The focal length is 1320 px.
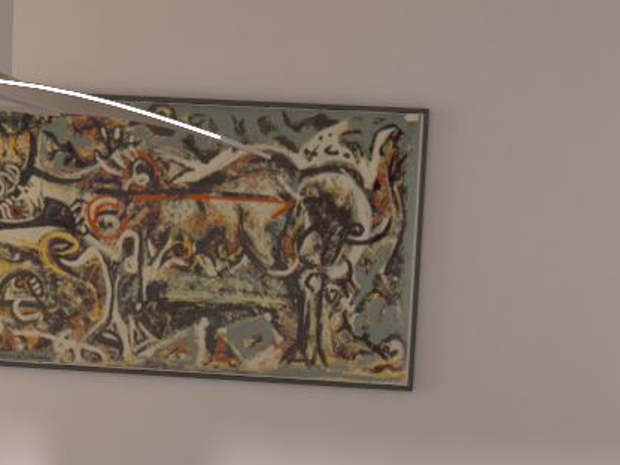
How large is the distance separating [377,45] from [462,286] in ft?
2.37

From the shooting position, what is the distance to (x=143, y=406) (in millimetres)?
3850

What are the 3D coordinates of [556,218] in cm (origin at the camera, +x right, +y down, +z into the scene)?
(70, -4, 374)

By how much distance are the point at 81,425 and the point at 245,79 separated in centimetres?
112

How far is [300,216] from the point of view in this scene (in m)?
3.79

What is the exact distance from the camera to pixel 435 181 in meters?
3.77

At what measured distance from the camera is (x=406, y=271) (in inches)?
148

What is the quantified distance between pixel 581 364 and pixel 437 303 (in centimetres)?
45

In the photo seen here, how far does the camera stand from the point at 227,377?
3.81 meters

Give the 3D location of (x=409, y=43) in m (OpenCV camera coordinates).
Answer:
(0.28, -0.53, 3.77)

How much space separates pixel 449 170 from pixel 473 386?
2.03 ft

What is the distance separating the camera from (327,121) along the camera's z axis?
3.78m

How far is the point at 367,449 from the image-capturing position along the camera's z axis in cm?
380

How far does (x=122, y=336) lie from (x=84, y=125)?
615 millimetres

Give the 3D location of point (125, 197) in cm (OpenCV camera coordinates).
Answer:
(-53, -10, 383)

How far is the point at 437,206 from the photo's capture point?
149 inches

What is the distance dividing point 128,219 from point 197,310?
0.33 meters

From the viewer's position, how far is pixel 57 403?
3874 mm
